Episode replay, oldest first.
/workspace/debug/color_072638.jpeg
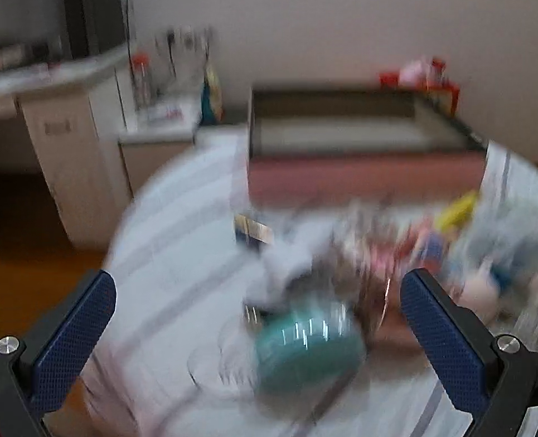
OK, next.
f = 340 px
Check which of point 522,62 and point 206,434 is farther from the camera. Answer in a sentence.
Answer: The more distant is point 522,62.
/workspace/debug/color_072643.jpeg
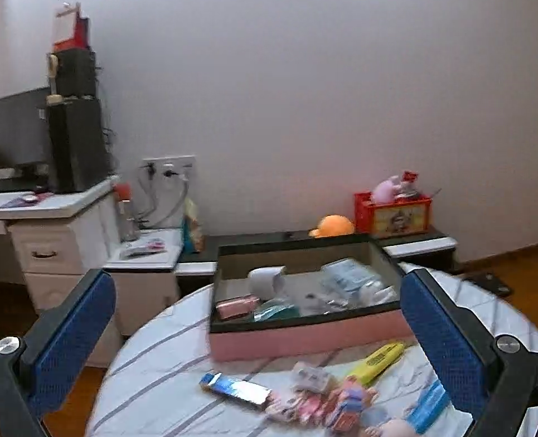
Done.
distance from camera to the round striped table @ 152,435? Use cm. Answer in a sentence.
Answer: It's 28.2 cm away.
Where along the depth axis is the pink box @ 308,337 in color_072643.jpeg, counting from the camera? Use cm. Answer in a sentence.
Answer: The pink box @ 308,337 in color_072643.jpeg sits about 40.3 cm away.
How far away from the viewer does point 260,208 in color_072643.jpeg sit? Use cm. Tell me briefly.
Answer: Roughly 162.8 cm.
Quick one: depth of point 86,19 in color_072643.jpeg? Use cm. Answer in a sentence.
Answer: The camera is 116.5 cm from point 86,19 in color_072643.jpeg.
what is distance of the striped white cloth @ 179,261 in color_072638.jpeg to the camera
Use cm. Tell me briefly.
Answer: Roughly 28.8 cm.
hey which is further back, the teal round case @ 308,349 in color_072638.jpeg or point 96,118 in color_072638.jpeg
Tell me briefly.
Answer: Point 96,118 in color_072638.jpeg, by depth.
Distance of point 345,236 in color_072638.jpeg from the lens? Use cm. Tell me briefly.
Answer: Approximately 28.2 cm.
